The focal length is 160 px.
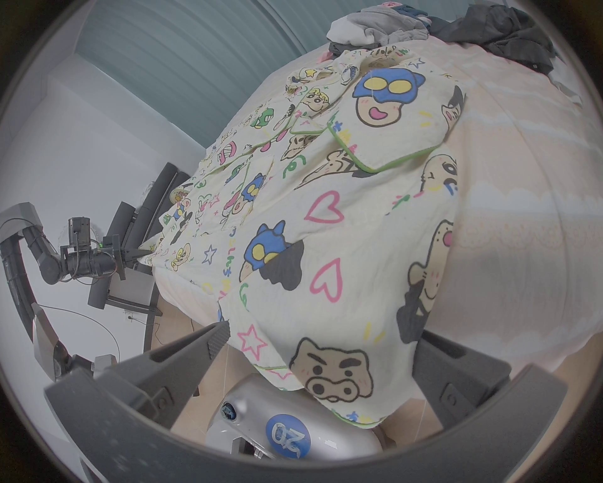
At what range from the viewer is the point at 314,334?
0.258 feet

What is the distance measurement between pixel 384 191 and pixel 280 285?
0.268ft

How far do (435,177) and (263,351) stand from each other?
15.4 cm

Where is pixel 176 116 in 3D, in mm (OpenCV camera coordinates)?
(-1463, -1456, 1287)

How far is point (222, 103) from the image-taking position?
128.3cm

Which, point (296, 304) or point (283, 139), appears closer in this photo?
point (296, 304)

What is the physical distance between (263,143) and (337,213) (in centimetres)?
18.2

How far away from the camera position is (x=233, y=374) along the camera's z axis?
0.583 m

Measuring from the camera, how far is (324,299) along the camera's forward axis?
0.264 feet

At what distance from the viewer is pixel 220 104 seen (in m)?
1.280

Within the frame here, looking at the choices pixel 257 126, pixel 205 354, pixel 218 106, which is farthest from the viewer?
pixel 218 106

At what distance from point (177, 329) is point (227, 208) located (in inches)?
55.25

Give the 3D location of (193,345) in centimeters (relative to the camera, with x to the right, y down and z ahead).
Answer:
(-4.7, 4.5, 5.5)

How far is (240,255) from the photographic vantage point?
0.418 feet

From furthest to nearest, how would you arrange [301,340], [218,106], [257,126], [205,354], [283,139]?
[218,106], [257,126], [283,139], [301,340], [205,354]

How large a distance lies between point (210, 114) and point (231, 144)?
1.890 metres

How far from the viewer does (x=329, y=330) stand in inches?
2.95

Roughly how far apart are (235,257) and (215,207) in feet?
0.333

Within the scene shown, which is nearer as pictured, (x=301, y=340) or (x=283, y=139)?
(x=301, y=340)

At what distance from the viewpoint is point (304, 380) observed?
81mm

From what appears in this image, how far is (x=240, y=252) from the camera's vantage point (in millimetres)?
128

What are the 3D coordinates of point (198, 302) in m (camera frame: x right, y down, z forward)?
(-0.119, 0.071, 0.163)

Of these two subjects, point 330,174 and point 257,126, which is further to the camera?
point 257,126
